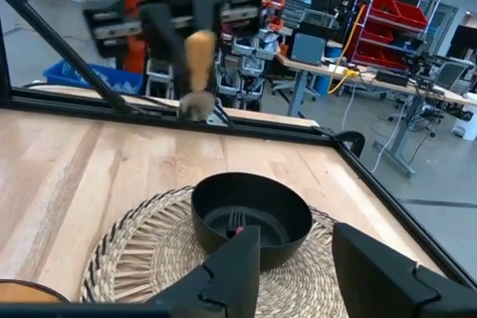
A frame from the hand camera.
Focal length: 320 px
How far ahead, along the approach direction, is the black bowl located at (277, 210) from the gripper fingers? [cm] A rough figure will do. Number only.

34

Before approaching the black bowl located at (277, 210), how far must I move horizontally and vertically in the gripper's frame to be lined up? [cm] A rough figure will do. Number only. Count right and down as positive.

(1, 15)

